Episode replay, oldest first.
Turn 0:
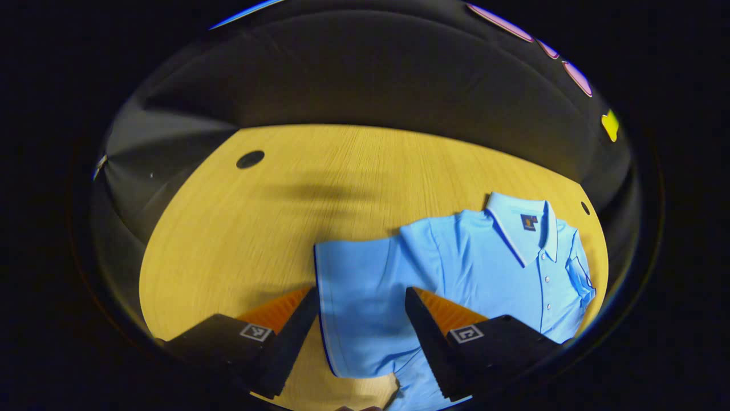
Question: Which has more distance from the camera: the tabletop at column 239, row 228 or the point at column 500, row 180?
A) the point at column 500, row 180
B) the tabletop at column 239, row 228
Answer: A

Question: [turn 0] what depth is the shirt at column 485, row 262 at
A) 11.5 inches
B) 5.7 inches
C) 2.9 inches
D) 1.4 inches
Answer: B

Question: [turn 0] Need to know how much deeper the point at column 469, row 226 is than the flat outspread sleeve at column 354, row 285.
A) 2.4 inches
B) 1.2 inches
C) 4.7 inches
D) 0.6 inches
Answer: B

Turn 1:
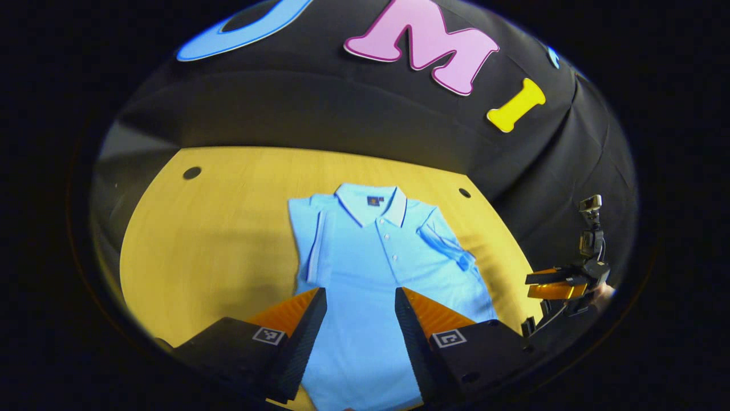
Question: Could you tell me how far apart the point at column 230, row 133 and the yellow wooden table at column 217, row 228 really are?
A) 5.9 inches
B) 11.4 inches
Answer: B

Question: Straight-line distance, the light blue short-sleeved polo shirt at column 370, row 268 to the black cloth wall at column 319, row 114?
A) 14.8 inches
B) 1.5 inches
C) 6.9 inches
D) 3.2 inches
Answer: A

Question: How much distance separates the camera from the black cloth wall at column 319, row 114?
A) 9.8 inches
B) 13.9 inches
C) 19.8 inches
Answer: B

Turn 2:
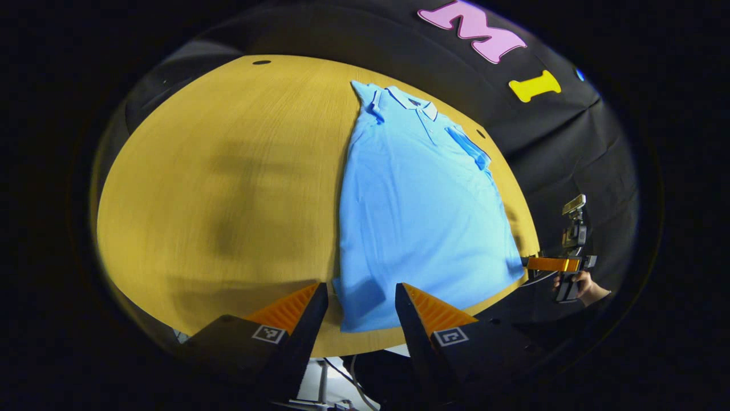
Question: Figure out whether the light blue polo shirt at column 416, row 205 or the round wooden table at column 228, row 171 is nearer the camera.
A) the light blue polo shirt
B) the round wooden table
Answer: B

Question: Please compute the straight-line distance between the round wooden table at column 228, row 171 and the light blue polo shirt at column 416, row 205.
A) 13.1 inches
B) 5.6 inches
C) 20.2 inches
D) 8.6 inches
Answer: D

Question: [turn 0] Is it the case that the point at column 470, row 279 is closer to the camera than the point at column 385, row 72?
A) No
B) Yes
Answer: B

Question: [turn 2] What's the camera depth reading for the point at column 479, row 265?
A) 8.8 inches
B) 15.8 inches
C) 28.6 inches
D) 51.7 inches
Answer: A

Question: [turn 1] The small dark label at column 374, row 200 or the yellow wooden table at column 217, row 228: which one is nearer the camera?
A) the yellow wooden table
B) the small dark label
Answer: A

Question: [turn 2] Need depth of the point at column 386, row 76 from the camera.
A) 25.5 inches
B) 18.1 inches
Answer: B

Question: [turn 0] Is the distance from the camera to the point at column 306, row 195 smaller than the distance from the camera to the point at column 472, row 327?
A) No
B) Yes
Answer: A

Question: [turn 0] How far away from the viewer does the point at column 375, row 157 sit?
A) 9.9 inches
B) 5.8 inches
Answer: A

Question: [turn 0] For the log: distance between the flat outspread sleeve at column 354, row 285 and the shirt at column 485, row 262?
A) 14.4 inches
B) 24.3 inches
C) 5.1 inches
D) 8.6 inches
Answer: C

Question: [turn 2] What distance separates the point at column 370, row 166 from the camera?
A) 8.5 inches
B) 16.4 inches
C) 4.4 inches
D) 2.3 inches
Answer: A

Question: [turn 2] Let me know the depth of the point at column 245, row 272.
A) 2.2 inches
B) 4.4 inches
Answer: B

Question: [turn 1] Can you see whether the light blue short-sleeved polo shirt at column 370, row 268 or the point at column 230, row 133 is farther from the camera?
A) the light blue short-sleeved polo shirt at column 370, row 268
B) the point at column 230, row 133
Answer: B

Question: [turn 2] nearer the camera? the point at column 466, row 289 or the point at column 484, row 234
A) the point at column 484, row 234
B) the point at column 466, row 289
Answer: B

